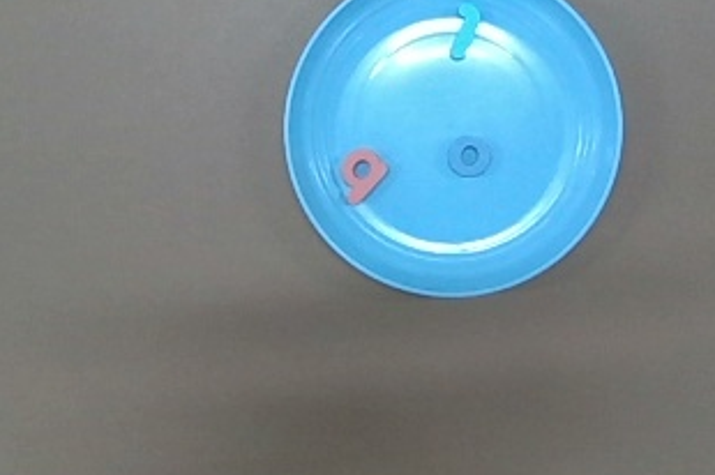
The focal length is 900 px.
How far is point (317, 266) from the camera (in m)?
0.56
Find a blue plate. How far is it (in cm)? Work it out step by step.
Pixel: (453, 100)
Edges: (284, 129), (621, 129)
Size in pixels = 621 - 284 = 337 px
Real size ≈ 19.8 cm
Distance from the camera = focal length * real size / size in pixels = 900 * 19.8 / 337 = 52.9 cm
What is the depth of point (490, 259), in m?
0.54
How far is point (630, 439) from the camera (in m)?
0.56
